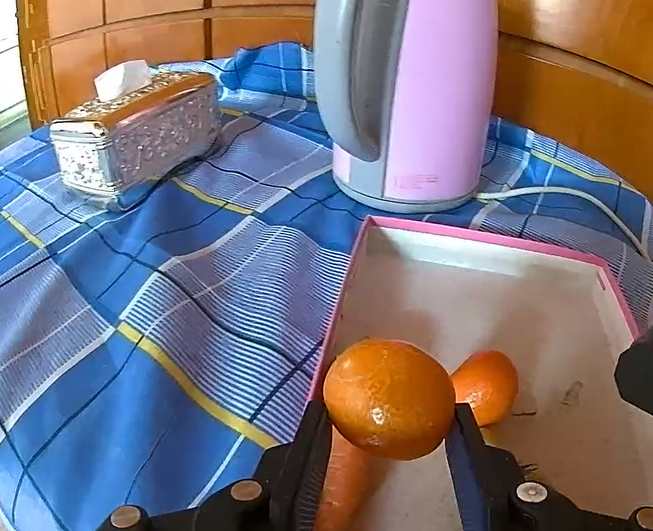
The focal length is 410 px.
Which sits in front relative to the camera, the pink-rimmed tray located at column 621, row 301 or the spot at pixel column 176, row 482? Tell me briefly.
The spot at pixel column 176, row 482 is nearer.
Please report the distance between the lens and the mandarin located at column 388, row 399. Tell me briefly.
The mandarin located at column 388, row 399 sits about 9.7 centimeters away.
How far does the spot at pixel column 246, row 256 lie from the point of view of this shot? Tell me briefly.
About 29.9 centimeters.
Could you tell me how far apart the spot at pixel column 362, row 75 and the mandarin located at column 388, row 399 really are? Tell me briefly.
It comes to 25.1 centimeters.
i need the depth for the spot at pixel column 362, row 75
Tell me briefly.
Depth: 27.8 centimeters.
